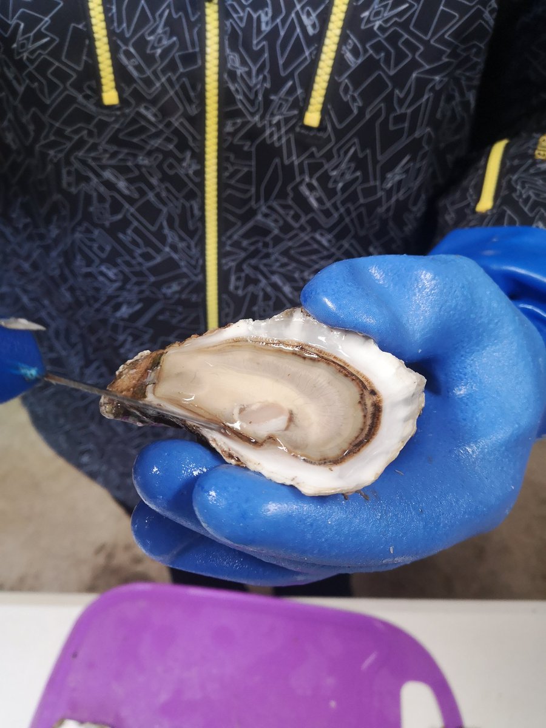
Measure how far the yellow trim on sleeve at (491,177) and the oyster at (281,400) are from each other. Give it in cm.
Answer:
Around 13.3cm
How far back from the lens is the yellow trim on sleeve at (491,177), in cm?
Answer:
Around 27.6cm
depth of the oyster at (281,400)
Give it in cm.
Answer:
Around 24.1cm
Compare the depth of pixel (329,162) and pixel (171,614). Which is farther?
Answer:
Pixel (171,614)
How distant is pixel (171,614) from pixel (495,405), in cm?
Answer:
Around 21.1cm
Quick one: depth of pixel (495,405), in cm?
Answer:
Around 22.7cm
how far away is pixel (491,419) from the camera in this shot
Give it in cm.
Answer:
Around 22.6cm
